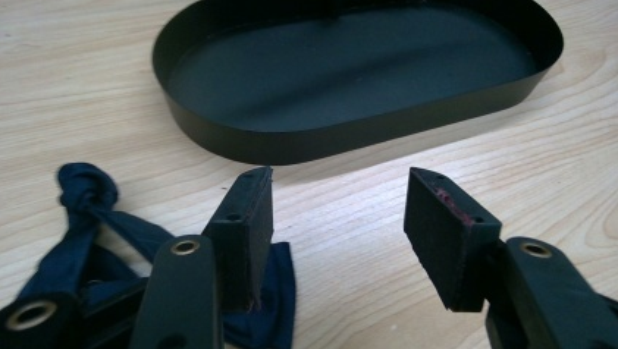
the tray at (292, 145) z distance from camera = 17.5 cm
camera depth of the knotted dark blue cloth at (90, 208) = 13.2 cm
nearer to lens (the spot at (182, 19) / the spot at (404, 38)) = the spot at (182, 19)
